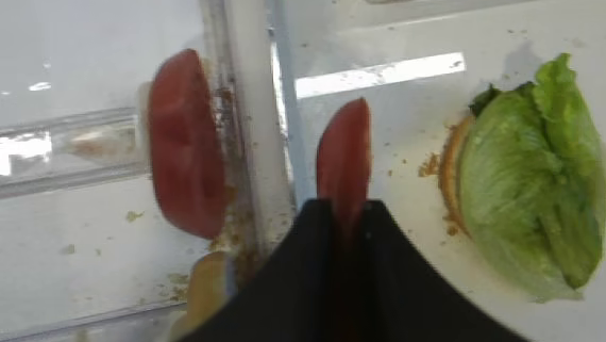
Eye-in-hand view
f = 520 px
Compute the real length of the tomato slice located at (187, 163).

7.6 cm

